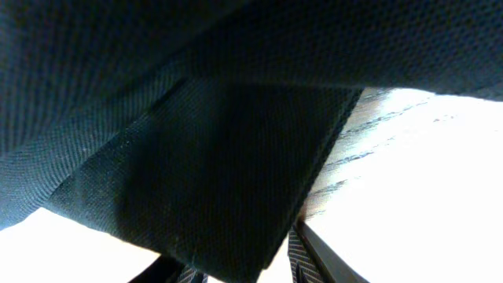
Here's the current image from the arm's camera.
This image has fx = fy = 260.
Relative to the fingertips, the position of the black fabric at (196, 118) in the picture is higher.
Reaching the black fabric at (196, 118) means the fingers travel 14 mm to the left, 47 mm up and 4 mm back.
